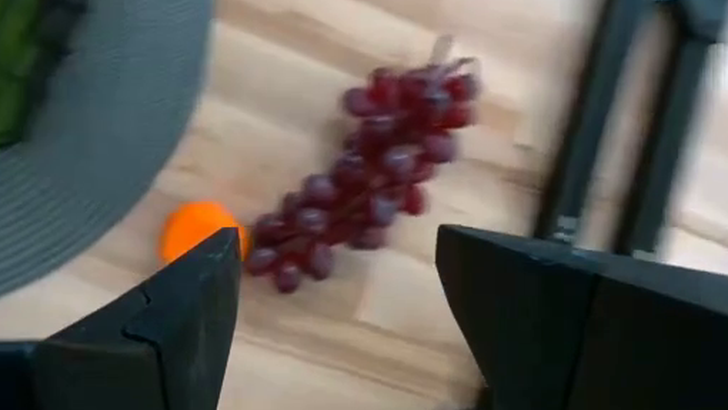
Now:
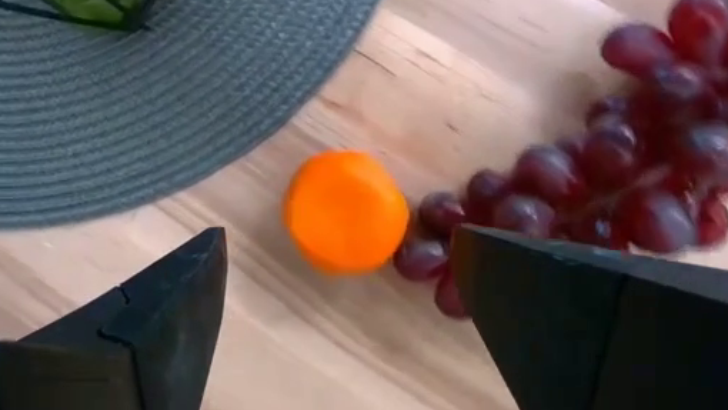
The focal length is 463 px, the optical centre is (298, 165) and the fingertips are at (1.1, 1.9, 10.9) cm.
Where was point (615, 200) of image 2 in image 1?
[360, 199]
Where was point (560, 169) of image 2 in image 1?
[326, 186]
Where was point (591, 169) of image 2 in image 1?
[343, 183]
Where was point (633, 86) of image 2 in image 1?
[361, 127]
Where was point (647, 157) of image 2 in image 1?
[372, 171]
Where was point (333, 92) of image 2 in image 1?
[180, 159]
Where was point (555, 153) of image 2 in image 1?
[322, 176]
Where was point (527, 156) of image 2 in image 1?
[308, 181]
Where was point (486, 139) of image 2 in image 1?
[288, 171]
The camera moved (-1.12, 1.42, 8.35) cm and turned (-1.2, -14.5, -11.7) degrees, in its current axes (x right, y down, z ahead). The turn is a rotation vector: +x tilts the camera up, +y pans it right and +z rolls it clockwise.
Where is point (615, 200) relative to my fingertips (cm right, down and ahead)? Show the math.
Same point in image 1: (360, 199)
Lens distortion: small
Without the rotation = (360, 199) rotated by (1.2, 14.5, 11.7) degrees = (477, 216)
Disparity in x = 477 - 615 = -138 px
Pixels from centre = 477 - 298 = 179 px
Depth = (focal length * move right - pixels from centre * move ahead) / disparity = (463 * (-1.12) - 179 * 8.35) / (-138) = (-518.56 - 1494.65) / (-138) = -2013.21 / (-138) = 14.6 cm
Right of the camera = (x - centre x) * depth / focal length = (615 - 298) * 14.6 / 463 = 10.0 cm
Down from the camera = (y - centre y) * depth / focal length = (200 - 165) * 14.6 / 463 = 1.1 cm
From the fingertips = (right, down, depth) - fingertips = (10.0, 1.1, 14.6) - (1.1, 1.9, 10.9) = (8.9, -0.8, 3.7) cm
Would closing now pinch that exact spot? no
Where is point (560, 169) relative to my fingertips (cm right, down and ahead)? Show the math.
Same point in image 1: (326, 186)
Lens distortion: small
Without the rotation = (326, 186) rotated by (1.2, 14.5, 11.7) degrees = (443, 195)
Disparity in x = 443 - 560 = -117 px
Pixels from centre = 443 - 298 = 145 px
Depth = (focal length * move right - pixels from centre * move ahead) / disparity = (463 * (-1.12) - 145 * 8.35) / (-117) = (-518.56 - 1210.75) / (-117) = -1729.31 / (-117) = 14.8 cm
Right of the camera = (x - centre x) * depth / focal length = (560 - 298) * 14.8 / 463 = 8.4 cm
Down from the camera = (y - centre y) * depth / focal length = (169 - 165) * 14.8 / 463 = 0.1 cm
From the fingertips = (right, down, depth) - fingertips = (8.4, 0.1, 14.8) - (1.1, 1.9, 10.9) = (7.3, -1.8, 3.9) cm
Would closing now pinch that exact spot? no
